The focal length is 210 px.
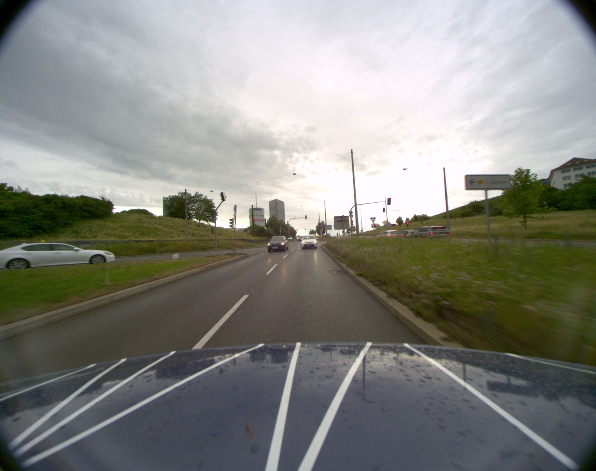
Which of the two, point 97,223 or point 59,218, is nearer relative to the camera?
point 59,218

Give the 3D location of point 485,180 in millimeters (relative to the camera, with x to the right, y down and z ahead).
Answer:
(7194, -2193, 8069)

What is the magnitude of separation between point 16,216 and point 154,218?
20.7 meters

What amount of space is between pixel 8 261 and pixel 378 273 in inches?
670

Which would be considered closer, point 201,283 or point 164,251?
point 201,283

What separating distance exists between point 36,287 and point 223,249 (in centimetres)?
2235

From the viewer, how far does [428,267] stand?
6.11 meters

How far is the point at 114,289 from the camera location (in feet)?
20.9

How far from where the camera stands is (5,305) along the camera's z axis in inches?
192

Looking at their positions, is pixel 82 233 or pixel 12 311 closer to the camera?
pixel 12 311

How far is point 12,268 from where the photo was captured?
10245 millimetres

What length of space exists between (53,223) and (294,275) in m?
42.8

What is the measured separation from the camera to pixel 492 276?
482 cm

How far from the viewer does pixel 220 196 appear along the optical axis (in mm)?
23187

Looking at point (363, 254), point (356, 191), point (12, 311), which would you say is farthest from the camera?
point (356, 191)

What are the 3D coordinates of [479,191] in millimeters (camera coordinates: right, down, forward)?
(6910, -1769, 8030)

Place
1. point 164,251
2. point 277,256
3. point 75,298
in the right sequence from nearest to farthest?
point 75,298 → point 277,256 → point 164,251

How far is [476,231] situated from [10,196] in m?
69.3

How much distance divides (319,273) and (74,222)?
151 feet

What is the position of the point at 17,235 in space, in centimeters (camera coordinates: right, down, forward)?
(-3702, -36, 2749)

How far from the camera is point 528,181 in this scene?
2430 cm

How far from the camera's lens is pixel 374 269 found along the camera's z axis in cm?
685

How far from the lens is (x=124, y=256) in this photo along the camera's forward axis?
2084 centimetres
